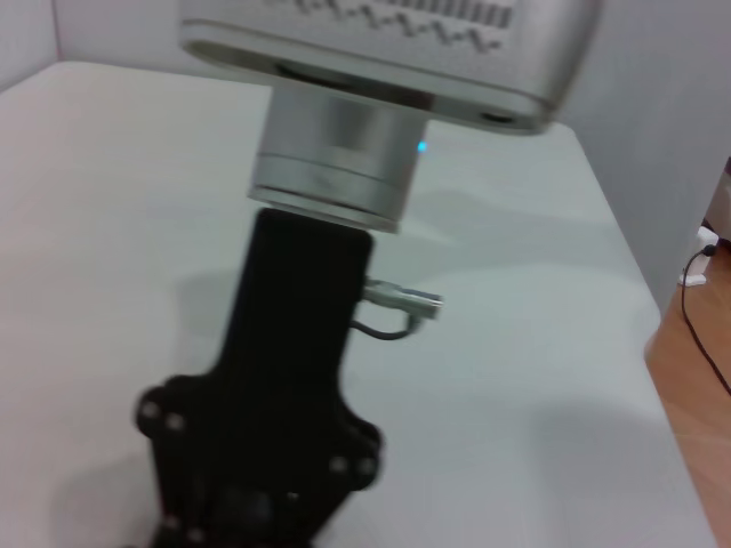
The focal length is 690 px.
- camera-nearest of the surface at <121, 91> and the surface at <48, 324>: the surface at <48, 324>
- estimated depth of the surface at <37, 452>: 327 mm
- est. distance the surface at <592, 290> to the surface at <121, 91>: 533 mm
